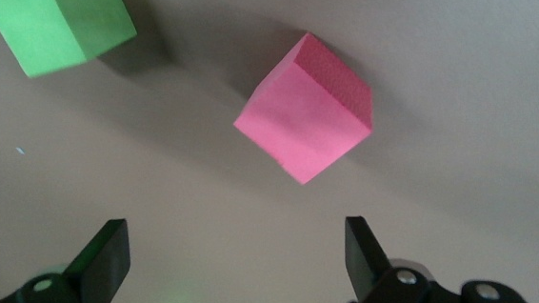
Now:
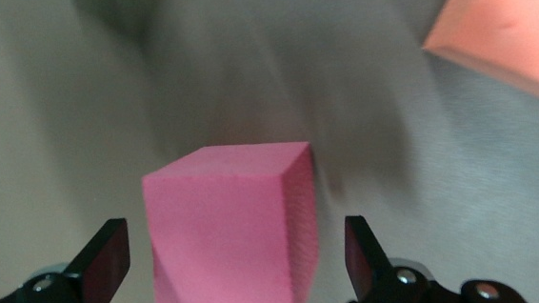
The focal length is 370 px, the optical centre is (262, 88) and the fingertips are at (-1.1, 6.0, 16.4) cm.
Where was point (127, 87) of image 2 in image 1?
[188, 92]
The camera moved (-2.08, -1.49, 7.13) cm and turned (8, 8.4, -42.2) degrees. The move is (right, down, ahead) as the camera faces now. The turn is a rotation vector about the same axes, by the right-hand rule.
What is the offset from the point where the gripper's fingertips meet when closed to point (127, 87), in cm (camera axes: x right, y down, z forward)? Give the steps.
Same point in image 1: (188, 92)
Lens distortion: small
Without the rotation = (188, 92) rotated by (-8, -8.4, 42.2) degrees = (133, 68)
Disparity in y = 68 - 87 = -19 px
Pixels from centre = 68 - 88 = -20 px
Depth = (focal length × move down - pixels from centre × move ahead) / disparity = (370 × (-1.49) - (-20) × 7.13) / (-19) = (-551.3 - (-142.6)) / (-19) = -408.7 / (-19) = 21.5 cm
Right of the camera = (x - centre x) × depth / focal length = (127 - 262) × 21.5 / 370 = -7.8 cm
Down from the camera = (y - centre y) × depth / focal length = (87 - 88) × 21.5 / 370 = -0.1 cm
Offset = (right, down, depth) - fingertips = (-7.8, -0.1, 21.5) - (-1.1, 6.0, 16.4) = (-6.7, -6.1, 5.1) cm
Between the fingers? no
